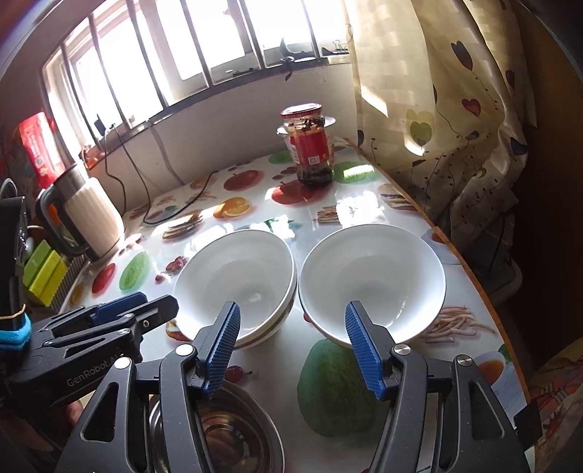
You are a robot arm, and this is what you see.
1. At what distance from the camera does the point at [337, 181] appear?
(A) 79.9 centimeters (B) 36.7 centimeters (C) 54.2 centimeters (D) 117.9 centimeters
B
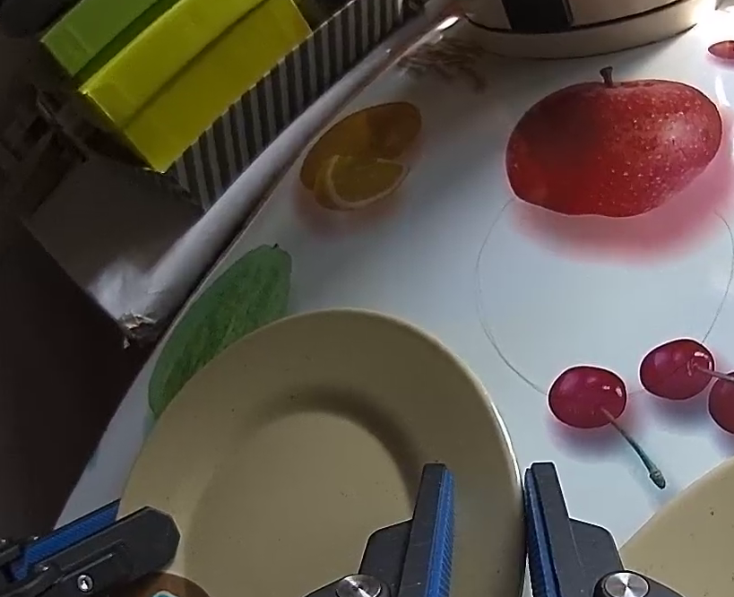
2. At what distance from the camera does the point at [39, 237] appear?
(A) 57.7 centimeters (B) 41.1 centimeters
A
